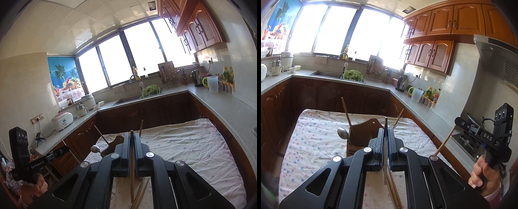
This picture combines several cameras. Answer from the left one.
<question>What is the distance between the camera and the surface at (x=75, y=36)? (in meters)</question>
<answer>Somewhere near 1.277 m.</answer>
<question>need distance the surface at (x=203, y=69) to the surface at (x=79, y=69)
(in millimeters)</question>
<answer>Best guess: 2821 mm.</answer>
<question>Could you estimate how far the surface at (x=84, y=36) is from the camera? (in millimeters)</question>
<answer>Approximately 1450 mm.</answer>
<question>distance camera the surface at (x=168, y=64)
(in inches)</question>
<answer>Depth: 55.5 in.</answer>
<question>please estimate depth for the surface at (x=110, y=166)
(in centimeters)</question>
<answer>Close to 6.6 cm.</answer>
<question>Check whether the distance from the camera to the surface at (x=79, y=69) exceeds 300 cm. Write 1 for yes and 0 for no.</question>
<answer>0</answer>
